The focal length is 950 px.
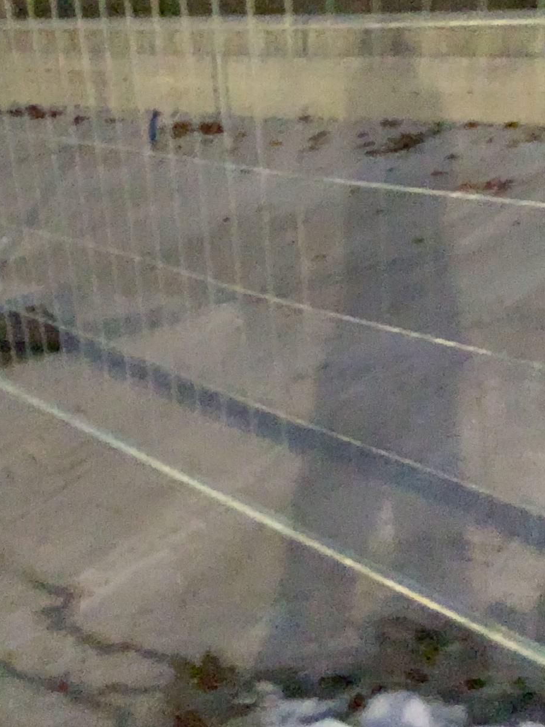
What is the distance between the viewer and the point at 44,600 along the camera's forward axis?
2.41 meters

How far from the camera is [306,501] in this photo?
2718 mm

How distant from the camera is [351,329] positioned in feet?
12.8

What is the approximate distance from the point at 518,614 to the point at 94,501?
1258mm

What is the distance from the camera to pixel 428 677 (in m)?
2.05

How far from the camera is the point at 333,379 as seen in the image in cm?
347

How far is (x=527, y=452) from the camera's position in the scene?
293cm

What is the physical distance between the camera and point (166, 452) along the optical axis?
3.06 meters

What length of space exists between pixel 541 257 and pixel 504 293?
1.74 feet

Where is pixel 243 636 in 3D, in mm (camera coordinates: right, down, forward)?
(-67, 619, 2233)

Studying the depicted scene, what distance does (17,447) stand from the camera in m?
3.17

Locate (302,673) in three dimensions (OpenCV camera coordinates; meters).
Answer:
(0.06, 0.66, 2.10)

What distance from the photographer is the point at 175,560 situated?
2.53 metres

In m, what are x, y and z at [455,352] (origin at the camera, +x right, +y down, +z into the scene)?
(0.70, -0.04, 3.64)
